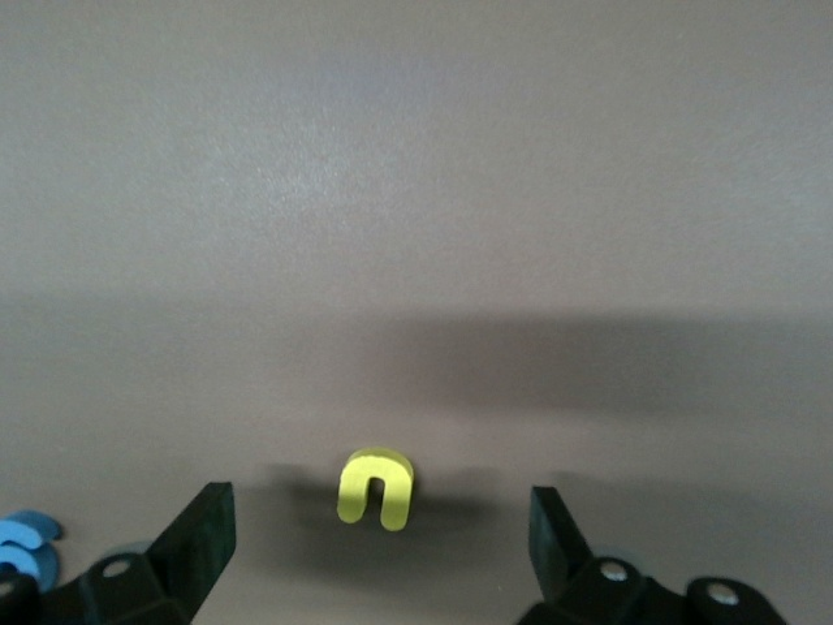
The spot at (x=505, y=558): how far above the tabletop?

0.0 centimetres

